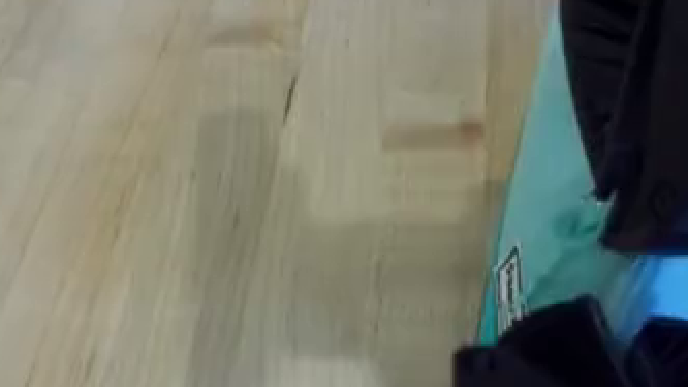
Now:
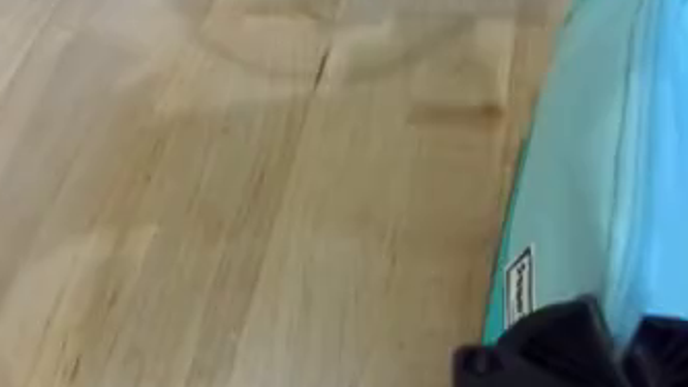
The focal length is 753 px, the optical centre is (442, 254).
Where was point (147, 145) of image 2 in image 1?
[113, 198]
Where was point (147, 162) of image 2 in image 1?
[114, 216]
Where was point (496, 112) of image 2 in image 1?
[476, 130]
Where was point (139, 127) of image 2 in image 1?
[103, 178]
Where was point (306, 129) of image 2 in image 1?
[279, 165]
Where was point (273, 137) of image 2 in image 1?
[245, 177]
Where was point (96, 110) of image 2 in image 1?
[56, 164]
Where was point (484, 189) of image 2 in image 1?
[469, 215]
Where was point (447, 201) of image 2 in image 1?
[431, 231]
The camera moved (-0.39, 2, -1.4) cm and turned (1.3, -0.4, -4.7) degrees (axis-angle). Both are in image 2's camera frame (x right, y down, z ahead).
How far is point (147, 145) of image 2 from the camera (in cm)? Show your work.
Match in image 1: (113, 198)
Lens distortion: small
With the camera's turn undone = (113, 198) rotated by (-1.3, 0.4, 4.7) degrees = (125, 189)
Parallax in y = 189 - 145 = 44 px
Pixels from centre = 189 - 254 = -65 px
Depth = (focal length * move down - pixels from centre * move ahead) / parallax = (753 * 2 - (-65) * (-1.4)) / 44 = (1506 - 91) / 44 = 1415 / 44 = 32.2 cm
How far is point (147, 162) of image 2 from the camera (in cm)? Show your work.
Match in image 1: (114, 216)
Lens distortion: small
With the camera's turn undone = (114, 216) rotated by (-1.3, 0.4, 4.7) degrees = (124, 207)
Parallax in y = 207 - 162 = 45 px
Pixels from centre = 207 - 254 = -47 px
Depth = (focal length * move down - pixels from centre * move ahead) / parallax = (753 * 2 - (-47) * (-1.4)) / 45 = (1506 - 65.8) / 45 = 1440.2 / 45 = 32.0 cm
